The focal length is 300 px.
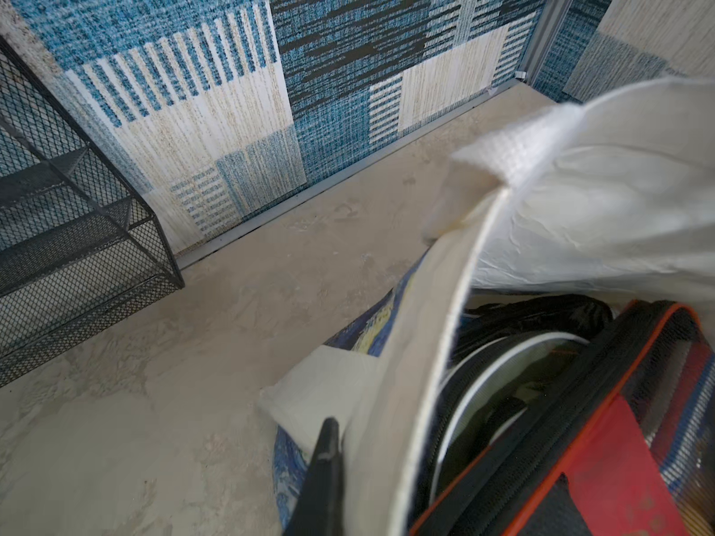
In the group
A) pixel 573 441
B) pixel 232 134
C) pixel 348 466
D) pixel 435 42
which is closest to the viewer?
pixel 348 466

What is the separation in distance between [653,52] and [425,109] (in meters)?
0.384

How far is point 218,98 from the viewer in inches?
13.94

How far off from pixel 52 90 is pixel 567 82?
861 mm

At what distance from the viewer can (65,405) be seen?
1.165ft

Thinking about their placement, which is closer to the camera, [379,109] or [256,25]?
[256,25]

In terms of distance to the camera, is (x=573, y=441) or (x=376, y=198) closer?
(x=573, y=441)

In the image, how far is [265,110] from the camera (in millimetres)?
401

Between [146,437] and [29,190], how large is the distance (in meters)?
0.278

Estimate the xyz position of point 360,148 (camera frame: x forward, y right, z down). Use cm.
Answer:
(55.4, 0.4, -21.0)

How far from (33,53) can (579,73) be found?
0.857m

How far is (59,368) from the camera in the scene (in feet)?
1.227

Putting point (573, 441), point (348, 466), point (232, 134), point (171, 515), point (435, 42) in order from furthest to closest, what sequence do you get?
1. point (435, 42)
2. point (232, 134)
3. point (171, 515)
4. point (573, 441)
5. point (348, 466)

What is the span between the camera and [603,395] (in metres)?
0.168

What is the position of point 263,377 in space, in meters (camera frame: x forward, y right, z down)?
(0.368, -0.116, 0.125)

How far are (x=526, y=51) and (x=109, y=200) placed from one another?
80.1 centimetres

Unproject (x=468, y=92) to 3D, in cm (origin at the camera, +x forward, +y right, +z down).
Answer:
(62.5, 23.1, -34.3)

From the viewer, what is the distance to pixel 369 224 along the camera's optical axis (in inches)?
18.54

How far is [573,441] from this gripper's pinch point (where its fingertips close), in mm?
130

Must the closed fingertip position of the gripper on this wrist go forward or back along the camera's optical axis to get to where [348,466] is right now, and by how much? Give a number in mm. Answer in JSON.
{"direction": "back", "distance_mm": 18}

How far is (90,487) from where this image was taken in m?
0.319

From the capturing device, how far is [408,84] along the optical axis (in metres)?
0.518

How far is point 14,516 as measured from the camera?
0.307m

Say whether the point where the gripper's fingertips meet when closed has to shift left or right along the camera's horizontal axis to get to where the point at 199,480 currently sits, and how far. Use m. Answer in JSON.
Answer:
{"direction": "left", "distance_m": 0.166}

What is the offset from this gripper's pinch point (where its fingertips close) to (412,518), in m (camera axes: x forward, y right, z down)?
(0.056, 0.031, 0.068)

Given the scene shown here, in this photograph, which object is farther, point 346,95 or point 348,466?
point 346,95

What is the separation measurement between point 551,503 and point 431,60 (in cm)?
57.3
